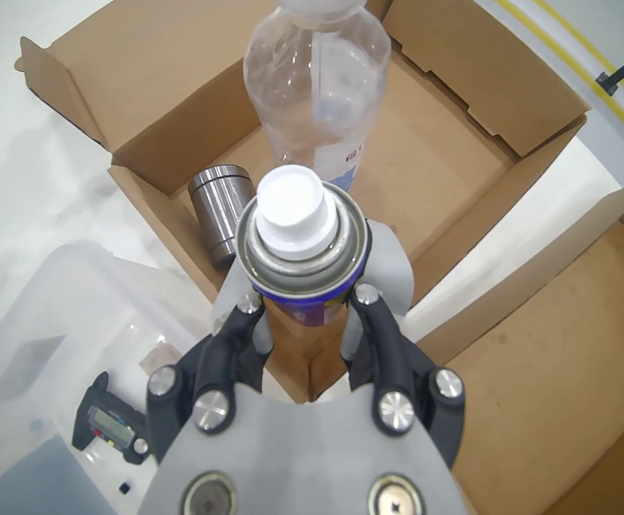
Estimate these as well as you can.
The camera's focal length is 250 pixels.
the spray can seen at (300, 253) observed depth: 6.9 cm
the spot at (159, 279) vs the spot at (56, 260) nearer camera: the spot at (56, 260)
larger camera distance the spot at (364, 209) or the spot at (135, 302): the spot at (364, 209)
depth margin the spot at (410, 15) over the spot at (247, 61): 11.4 cm
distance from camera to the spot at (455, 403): 6.5 cm
